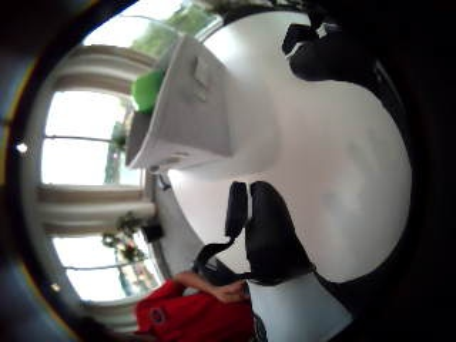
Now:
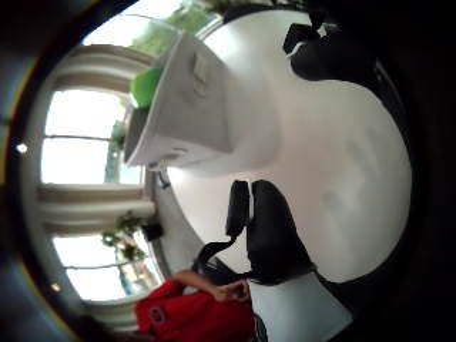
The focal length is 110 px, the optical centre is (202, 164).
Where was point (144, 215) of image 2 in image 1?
[144, 216]
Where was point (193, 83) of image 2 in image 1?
[194, 87]
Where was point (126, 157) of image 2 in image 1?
[127, 160]
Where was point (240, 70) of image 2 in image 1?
[240, 72]
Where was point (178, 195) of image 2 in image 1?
[179, 196]
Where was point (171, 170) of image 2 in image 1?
[172, 172]
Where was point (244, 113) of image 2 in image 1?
[244, 116]
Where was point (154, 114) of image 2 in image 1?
[157, 119]
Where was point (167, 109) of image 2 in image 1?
[169, 113]
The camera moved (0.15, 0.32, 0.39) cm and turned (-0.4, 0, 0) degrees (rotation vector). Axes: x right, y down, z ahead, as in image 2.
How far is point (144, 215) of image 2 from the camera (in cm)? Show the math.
Same point in image 1: (144, 216)
Lens distortion: too large to triangulate
Estimated depth ≈ 162.5 cm
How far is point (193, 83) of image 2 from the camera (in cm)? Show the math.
Same point in image 1: (194, 87)
Lens distortion: too large to triangulate
Estimated depth ≈ 14.8 cm
